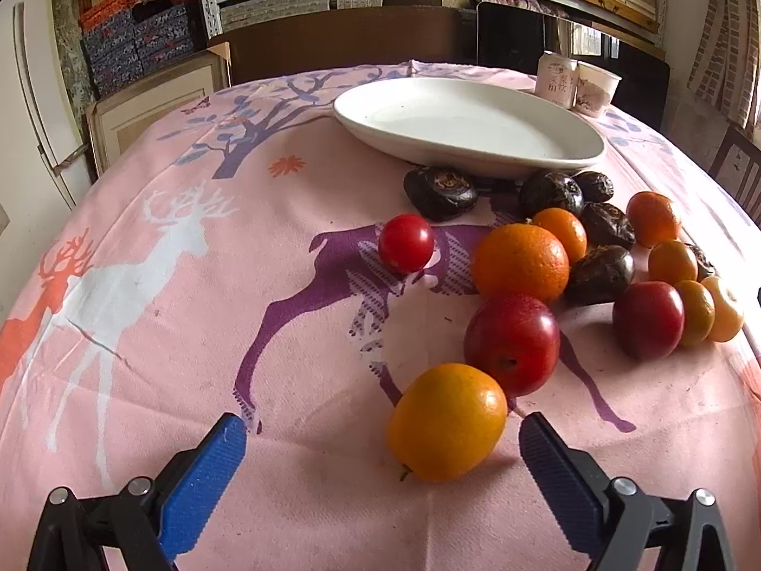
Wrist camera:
Considering only the image's vertical axis, the way the red plum lies from the lone small red fruit seen at (x=406, y=242) is down.
Along the image's vertical axis, the empty white oval plate seen at (x=468, y=124) is displaced from the lone small red fruit seen at (x=406, y=242) in this direction: up.
Against the yellow-orange fruit seen at (x=449, y=423), in depth from the camera, the empty white oval plate seen at (x=468, y=124) is farther.
the lone small red fruit seen at (x=406, y=242) is the destination; in depth from the camera, the yellow-orange fruit seen at (x=449, y=423) goes farther
The empty white oval plate seen at (x=468, y=124) is the target; the vertical direction the yellow-orange fruit seen at (x=449, y=423) needs to travel in the image is up.
the depth move for the empty white oval plate seen at (x=468, y=124) to reach the red plum, relative to the camera, is closer
The direction the red plum must move sideways to be horizontally centred in the image is left.
